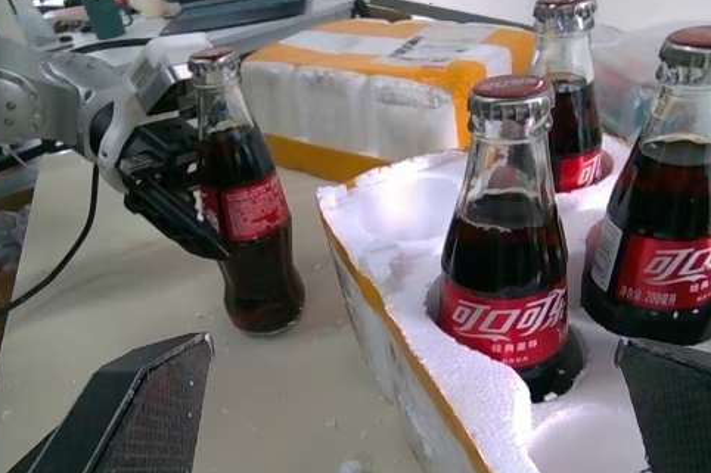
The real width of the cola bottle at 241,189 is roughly 46 millimeters.
